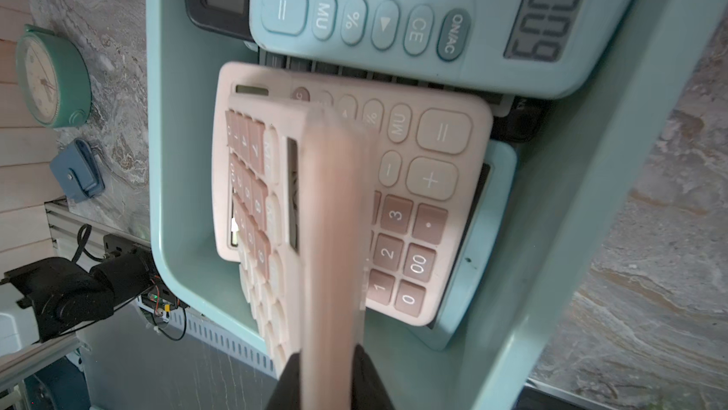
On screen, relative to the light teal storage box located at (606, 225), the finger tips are lower.
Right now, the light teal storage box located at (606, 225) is 9.7cm from the gripper tips.
